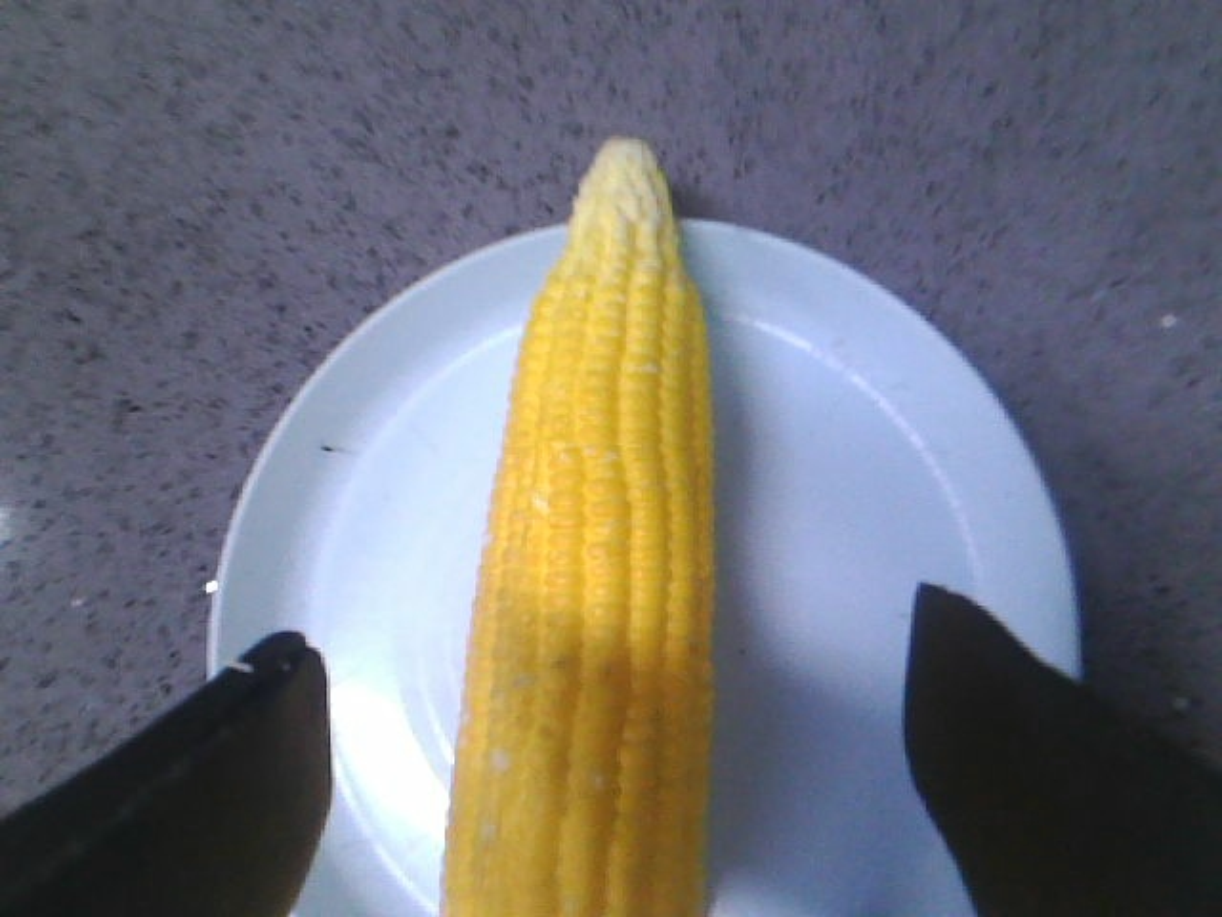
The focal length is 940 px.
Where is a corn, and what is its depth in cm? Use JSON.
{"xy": [579, 801], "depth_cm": 16.5}
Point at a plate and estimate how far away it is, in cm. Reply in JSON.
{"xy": [875, 472], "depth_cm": 21.3}
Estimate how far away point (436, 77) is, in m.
0.26
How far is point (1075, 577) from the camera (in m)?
0.21
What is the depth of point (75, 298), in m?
0.26
